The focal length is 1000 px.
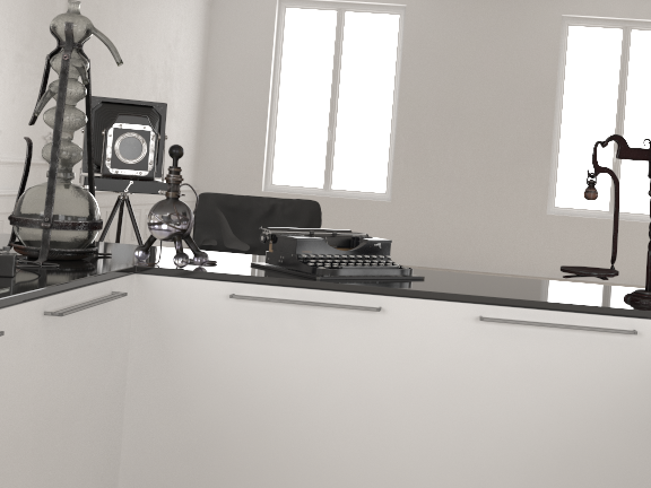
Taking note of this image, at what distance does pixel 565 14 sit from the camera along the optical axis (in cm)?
1272

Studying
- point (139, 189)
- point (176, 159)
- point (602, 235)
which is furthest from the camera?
point (602, 235)

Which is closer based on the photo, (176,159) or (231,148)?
(176,159)

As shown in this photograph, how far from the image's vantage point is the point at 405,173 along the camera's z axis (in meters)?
13.2

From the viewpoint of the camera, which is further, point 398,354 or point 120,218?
point 120,218

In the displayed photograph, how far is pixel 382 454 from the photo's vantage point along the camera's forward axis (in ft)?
8.13

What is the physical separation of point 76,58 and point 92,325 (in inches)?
27.3

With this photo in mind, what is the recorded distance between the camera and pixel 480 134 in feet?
42.6

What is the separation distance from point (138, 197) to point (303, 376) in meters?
9.04

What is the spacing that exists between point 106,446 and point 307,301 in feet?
1.93

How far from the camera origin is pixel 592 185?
2476 mm

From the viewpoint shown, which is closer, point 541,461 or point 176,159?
point 541,461

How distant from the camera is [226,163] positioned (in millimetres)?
13532

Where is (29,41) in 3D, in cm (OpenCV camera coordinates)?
(-244, -168, 833)

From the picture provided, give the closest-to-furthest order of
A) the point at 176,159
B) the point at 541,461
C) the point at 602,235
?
the point at 541,461 < the point at 176,159 < the point at 602,235

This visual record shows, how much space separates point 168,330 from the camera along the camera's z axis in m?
2.54

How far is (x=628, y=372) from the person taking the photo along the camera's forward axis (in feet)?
7.79

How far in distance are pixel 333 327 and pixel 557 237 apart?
35.7ft

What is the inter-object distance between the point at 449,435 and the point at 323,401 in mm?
317

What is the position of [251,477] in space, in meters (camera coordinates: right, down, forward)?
(-0.18, 0.57, 2.53)

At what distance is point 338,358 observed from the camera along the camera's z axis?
2.48 m

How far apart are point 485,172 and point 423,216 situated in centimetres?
101

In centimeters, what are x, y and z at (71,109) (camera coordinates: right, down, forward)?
(-64, -34, 253)
